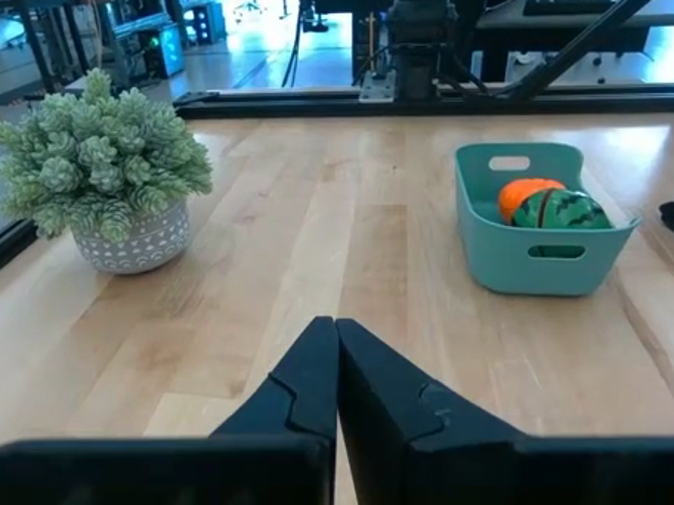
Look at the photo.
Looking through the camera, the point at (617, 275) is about 37.0 cm away.
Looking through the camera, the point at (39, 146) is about 30.9 cm away.
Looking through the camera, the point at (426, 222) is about 44.6 cm away.
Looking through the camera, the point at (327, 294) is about 35.9 cm away.
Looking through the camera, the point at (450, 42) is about 66.0 cm away.
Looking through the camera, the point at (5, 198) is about 32.0 cm away.
